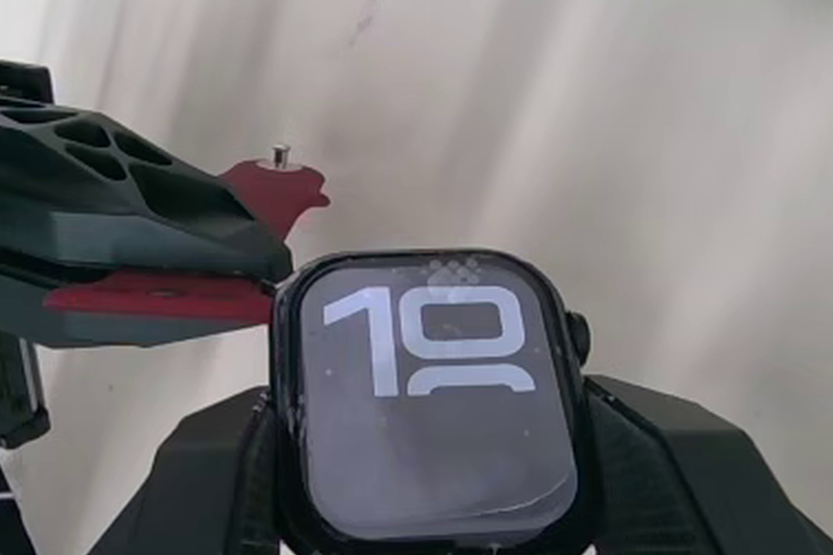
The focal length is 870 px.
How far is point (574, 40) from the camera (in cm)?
14.9
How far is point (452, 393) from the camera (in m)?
0.093
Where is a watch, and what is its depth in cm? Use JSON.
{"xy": [439, 419], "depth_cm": 9.2}
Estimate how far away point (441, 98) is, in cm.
17.4
